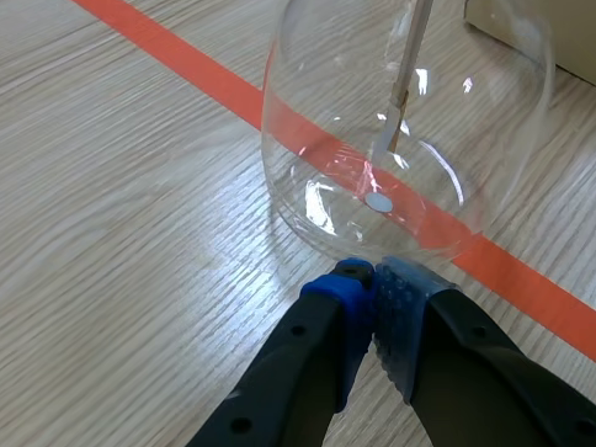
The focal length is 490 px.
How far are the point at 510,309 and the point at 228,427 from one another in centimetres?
13.1

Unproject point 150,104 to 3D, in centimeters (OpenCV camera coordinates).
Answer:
(-6.7, -5.5, 23.3)

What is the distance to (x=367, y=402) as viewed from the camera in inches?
6.00

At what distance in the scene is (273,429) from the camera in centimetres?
7.7

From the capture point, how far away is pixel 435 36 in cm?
27.3

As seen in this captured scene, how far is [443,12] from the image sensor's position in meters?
0.287

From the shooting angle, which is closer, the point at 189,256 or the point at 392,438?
the point at 392,438

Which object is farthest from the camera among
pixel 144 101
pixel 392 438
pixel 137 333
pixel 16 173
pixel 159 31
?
pixel 159 31

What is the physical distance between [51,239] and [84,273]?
2.1 centimetres

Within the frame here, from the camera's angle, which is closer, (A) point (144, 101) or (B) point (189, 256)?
(B) point (189, 256)

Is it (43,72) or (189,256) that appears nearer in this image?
(189,256)

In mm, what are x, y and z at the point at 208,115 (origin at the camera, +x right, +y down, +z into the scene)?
(-40, -49, 229)

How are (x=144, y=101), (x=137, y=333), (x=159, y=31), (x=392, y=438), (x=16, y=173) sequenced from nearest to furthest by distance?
(x=392, y=438) < (x=137, y=333) < (x=16, y=173) < (x=144, y=101) < (x=159, y=31)

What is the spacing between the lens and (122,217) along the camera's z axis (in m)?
0.194

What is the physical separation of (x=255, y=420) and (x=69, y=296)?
0.118 metres

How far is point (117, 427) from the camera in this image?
0.484 ft

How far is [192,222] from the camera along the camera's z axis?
0.193 m

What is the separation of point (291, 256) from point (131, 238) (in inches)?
2.40

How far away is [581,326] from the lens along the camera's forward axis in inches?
6.66

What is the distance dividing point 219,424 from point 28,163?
0.173 m

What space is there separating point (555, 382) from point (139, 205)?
0.162 m

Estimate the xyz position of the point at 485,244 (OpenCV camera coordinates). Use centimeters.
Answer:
(7.6, 0.8, 19.1)

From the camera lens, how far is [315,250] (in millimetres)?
186
